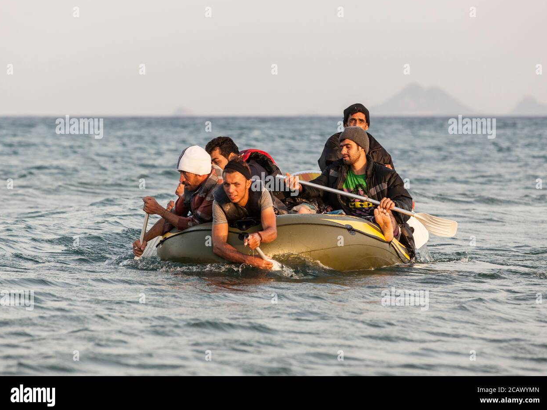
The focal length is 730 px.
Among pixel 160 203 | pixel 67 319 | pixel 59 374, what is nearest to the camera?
pixel 59 374

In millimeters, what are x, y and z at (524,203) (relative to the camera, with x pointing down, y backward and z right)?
(-36, -15059, 5157)

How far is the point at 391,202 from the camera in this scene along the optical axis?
7544 mm

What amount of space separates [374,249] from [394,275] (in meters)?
0.34

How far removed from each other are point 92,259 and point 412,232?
372 centimetres

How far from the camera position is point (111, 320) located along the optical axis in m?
5.64

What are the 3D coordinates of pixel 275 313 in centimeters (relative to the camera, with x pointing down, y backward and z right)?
(88, -591, 2)

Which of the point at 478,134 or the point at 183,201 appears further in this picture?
the point at 478,134

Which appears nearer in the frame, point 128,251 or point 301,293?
point 301,293

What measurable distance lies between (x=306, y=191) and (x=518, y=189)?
34.4ft

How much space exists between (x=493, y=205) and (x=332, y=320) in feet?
33.2

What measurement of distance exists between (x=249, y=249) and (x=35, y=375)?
2987 millimetres

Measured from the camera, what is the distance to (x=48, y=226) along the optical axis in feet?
37.2

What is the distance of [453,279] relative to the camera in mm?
7532

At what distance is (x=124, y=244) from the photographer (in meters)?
10.2

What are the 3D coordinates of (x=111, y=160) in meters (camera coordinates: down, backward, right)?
(-1.52, -24.84, -5.48)

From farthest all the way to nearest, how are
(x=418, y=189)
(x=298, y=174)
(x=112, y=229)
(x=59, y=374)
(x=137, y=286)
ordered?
(x=418, y=189), (x=112, y=229), (x=298, y=174), (x=137, y=286), (x=59, y=374)

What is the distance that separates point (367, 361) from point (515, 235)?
696 centimetres

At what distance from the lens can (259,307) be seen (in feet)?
20.0

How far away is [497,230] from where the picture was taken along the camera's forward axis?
11.7m

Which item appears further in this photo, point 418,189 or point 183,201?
point 418,189

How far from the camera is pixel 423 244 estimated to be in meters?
8.70

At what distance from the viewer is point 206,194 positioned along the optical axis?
754 centimetres
